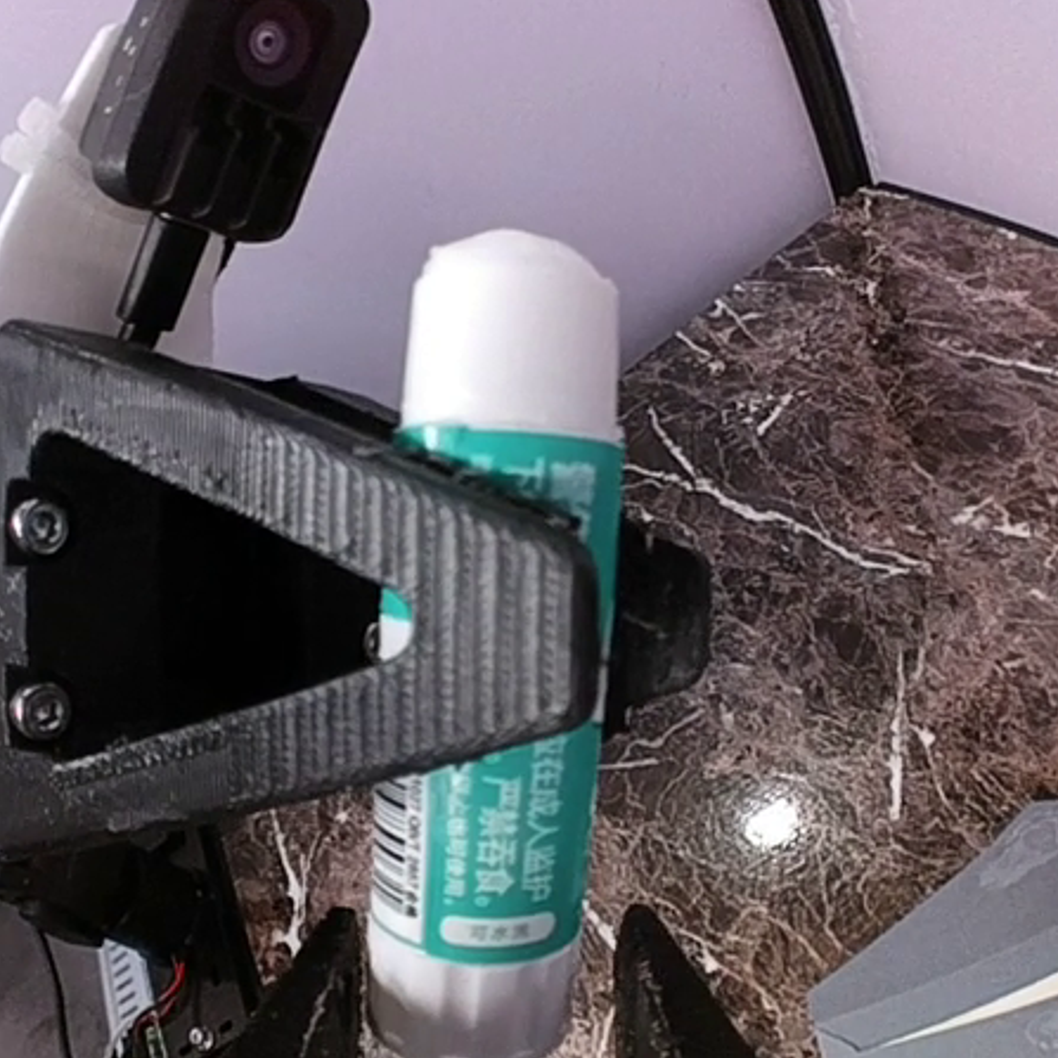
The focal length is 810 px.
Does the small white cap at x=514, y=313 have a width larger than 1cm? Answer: yes
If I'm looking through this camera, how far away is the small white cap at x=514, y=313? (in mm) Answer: 74mm
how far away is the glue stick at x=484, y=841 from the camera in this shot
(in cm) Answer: 7.1cm
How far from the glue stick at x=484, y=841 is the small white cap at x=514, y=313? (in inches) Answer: 1.9in
